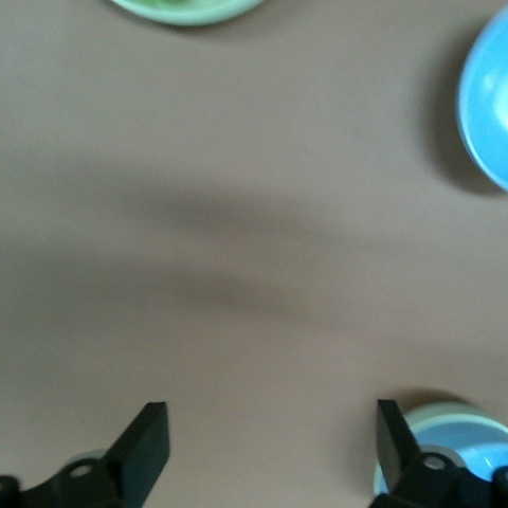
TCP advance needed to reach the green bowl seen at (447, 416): 17 cm
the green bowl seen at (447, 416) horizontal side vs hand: right
